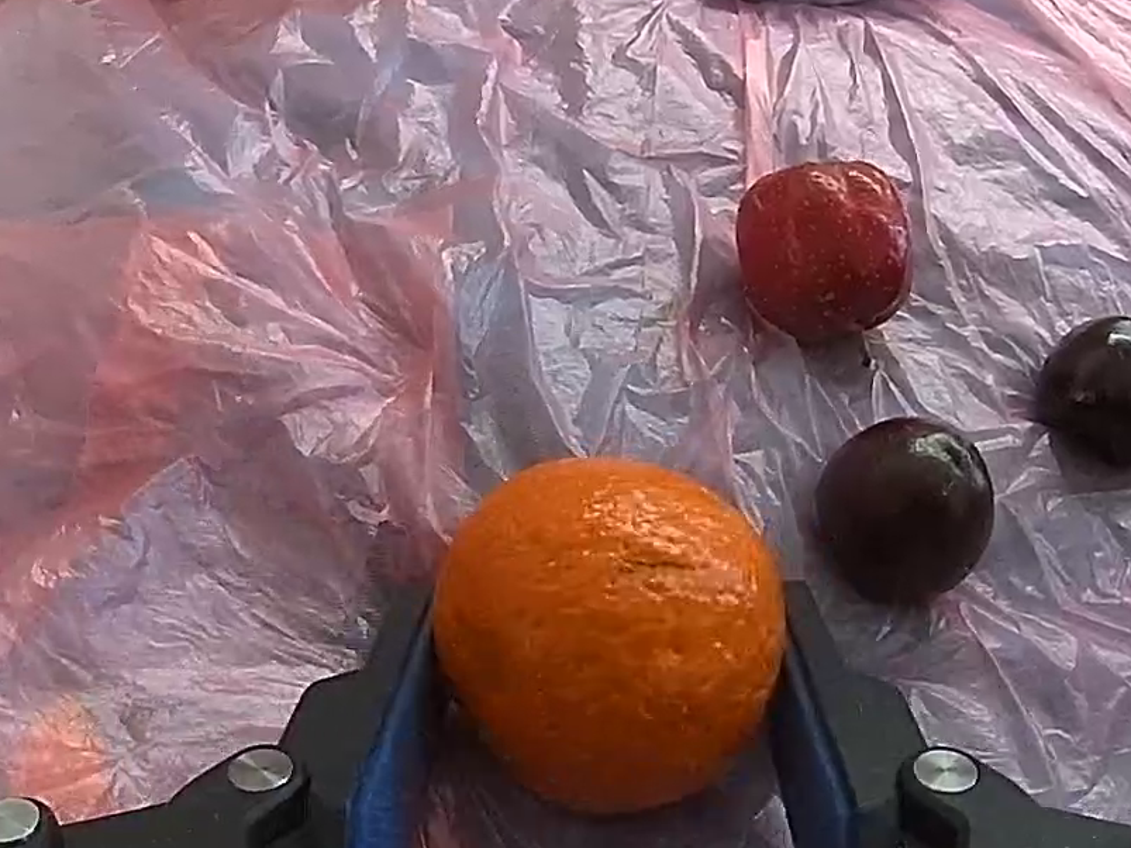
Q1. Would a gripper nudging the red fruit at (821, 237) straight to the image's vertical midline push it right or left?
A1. left

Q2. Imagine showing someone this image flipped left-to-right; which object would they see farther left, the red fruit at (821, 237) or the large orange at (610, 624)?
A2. the red fruit

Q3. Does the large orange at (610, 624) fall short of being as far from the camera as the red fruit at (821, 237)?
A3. yes

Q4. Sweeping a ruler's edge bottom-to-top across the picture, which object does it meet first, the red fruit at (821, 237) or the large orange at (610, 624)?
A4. the large orange

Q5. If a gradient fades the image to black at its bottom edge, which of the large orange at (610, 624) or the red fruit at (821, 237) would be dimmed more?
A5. the large orange

